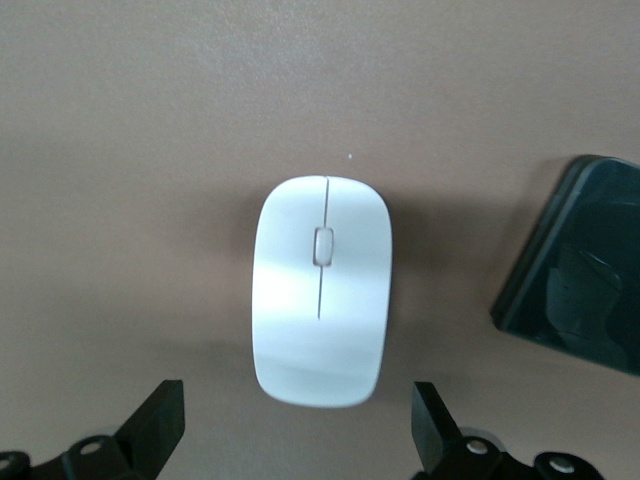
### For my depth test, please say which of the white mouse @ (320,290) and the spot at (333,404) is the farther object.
The spot at (333,404).

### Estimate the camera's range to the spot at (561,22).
Around 0.152 meters.

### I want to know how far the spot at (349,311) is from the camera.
Around 0.170 meters.

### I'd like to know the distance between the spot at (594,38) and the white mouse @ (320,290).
Around 0.150 meters.

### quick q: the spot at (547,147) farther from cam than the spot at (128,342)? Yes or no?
No.

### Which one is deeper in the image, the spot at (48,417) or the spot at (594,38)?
The spot at (48,417).

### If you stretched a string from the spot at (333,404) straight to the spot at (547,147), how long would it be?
Around 0.156 meters.

